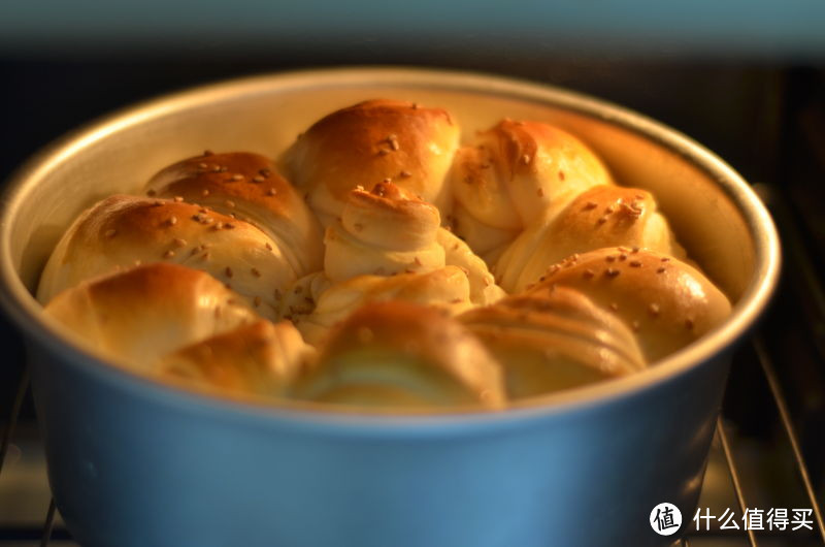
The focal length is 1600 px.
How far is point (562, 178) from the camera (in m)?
0.479
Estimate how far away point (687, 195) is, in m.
0.487
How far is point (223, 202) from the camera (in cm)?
46.7
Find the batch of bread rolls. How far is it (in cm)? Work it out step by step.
Position in the image: (383, 270)
Endpoints: (42, 276), (692, 265)
Apparent span = sqrt((692 - 42)**2 + (276 - 265)**2) = 650 px
Actual span ~ 17.8 cm
Distance from the camera = focal length * actual span / apparent span = 1600 * 17.8 / 650 = 43.8 cm
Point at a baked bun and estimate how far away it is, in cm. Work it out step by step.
Position in the image: (167, 243)
Endpoints: (62, 238), (287, 261)
Apparent span = sqrt((287 - 62)**2 + (261 - 238)**2) = 226 px
Actual span ~ 6.3 cm
Distance from the camera = focal length * actual span / apparent span = 1600 * 6.3 / 226 = 44.6 cm
